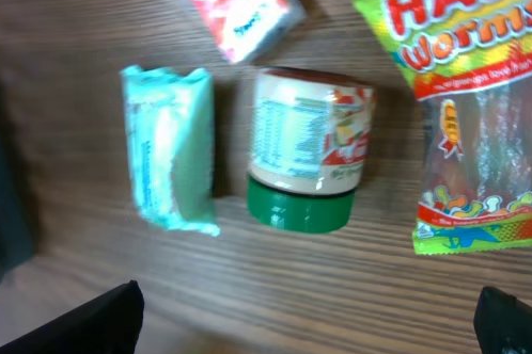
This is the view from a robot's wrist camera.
### Ignore everything else; how wide is the teal pack located at (168, 99)?
Options: 12 centimetres | 22 centimetres | 6 centimetres
6 centimetres

### The teal pack located at (168, 99) — how long is it?
Options: 7 centimetres | 12 centimetres
12 centimetres

### Estimate the camera's range to the teal pack located at (168, 99).
Options: 23 centimetres | 43 centimetres
23 centimetres

